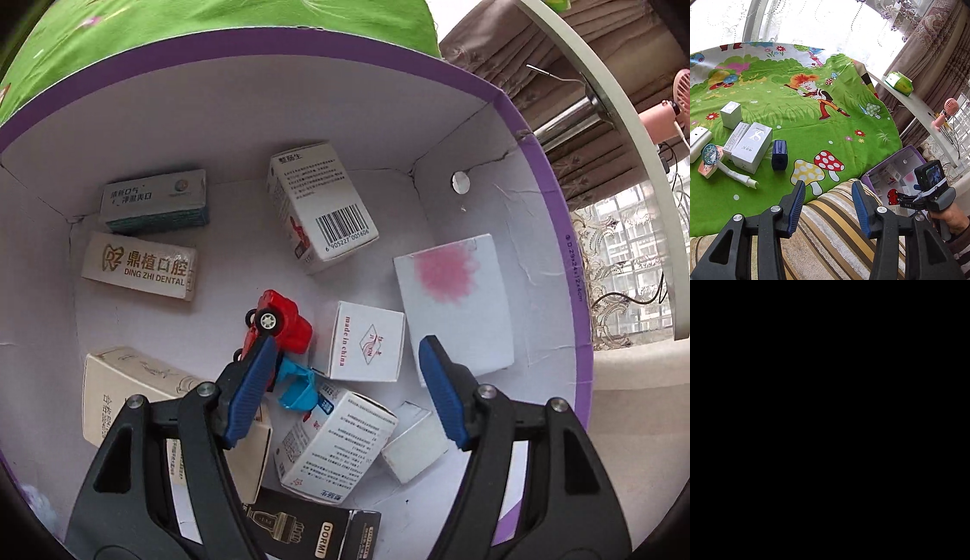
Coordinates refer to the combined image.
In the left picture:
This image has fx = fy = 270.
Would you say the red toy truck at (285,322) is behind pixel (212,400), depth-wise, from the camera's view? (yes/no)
yes
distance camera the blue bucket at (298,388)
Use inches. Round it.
5in
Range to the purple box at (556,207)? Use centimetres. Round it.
12cm
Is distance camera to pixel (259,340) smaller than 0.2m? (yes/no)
yes
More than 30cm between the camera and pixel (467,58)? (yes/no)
yes
